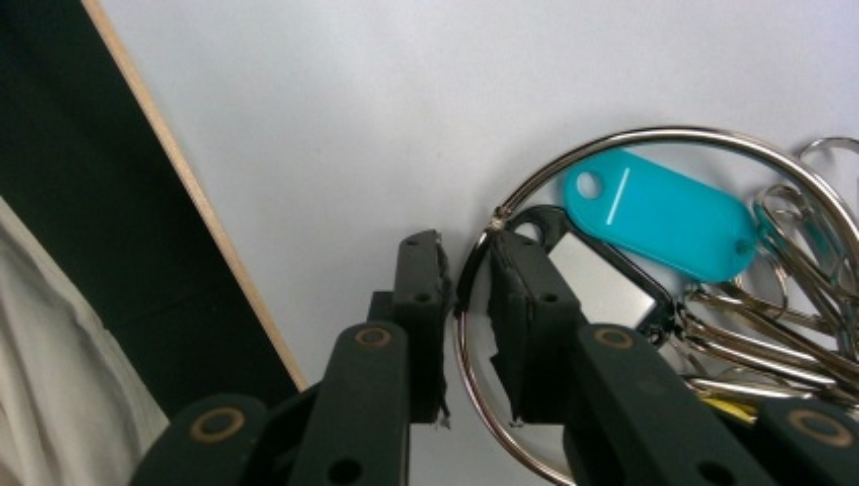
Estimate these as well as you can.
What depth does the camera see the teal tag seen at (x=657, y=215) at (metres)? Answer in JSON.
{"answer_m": 0.100}
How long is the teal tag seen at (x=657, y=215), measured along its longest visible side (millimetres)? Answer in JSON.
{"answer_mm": 46}
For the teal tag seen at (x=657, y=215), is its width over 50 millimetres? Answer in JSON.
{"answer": false}
